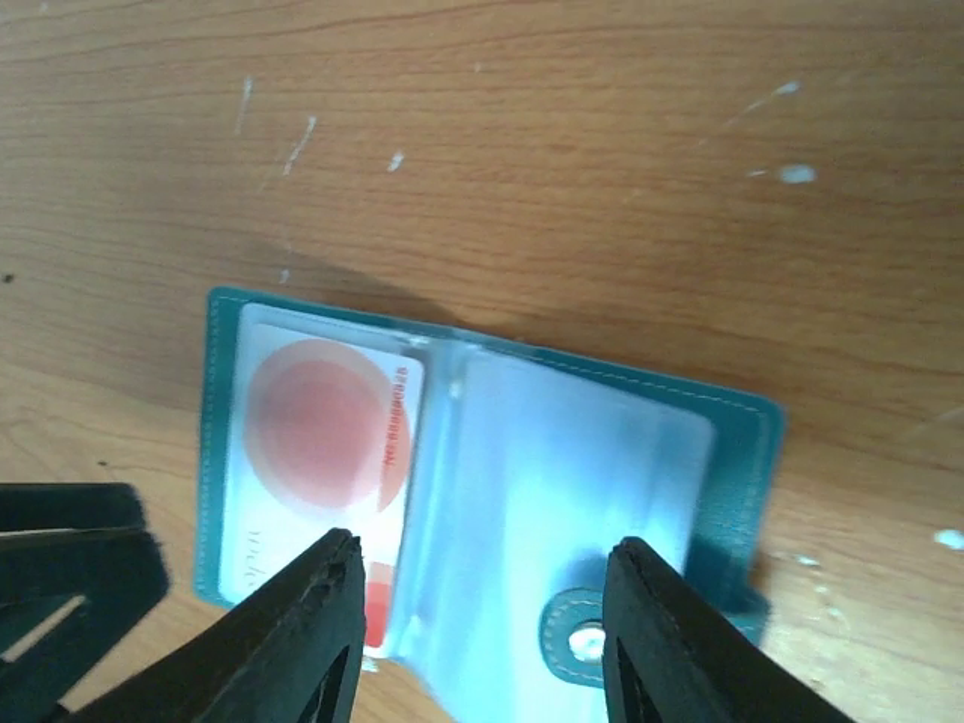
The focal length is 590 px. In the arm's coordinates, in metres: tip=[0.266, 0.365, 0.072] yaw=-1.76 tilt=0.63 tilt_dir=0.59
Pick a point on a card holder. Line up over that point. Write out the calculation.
Card holder: at (550, 455)
Going straight down, the gripper lands at: (570, 498)
Error right in the image ≈ -0.006 m
Error up in the image ≈ 0.008 m
Image right, in the arm's axes = (cos(yaw), sin(yaw)) = (cos(-1.76), sin(-1.76)) = (-0.188, -0.982)
Image up, in the arm's axes = (-sin(yaw), cos(yaw)) = (0.982, -0.188)
Move = error right × image right + error up × image up = -0.006 × (-0.188, -0.982) + 0.008 × (0.982, -0.188) = (0.009, 0.004) m
Goal = tip + move = (0.266, 0.365) + (0.009, 0.004) = (0.275, 0.369) m
Distance to move = √(0.009² + 0.004²) = 0.010 m
Lined up before moving (within 0.02 m)? 0.010 < 0.02, so yes
